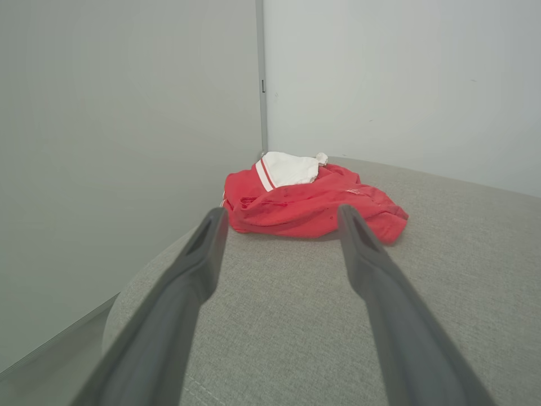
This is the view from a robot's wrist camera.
1. Distance of pixel (275, 276) from the lens? Answer in centimetres. Digits only.
29.5
2. Give me the depth of pixel (298, 310). Answer in centimetres. Digits only.
25.9
3. Say how far pixel (124, 147) is from pixel (62, 60). Answer in centimetres. Digits only.
17.2
